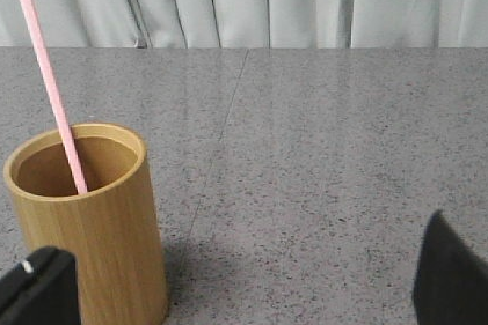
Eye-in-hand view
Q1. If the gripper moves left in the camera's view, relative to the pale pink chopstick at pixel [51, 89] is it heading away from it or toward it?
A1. Toward it

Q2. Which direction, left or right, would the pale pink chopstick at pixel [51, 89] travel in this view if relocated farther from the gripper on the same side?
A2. Left

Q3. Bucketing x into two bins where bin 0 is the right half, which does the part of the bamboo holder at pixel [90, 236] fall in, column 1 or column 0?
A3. Column 1

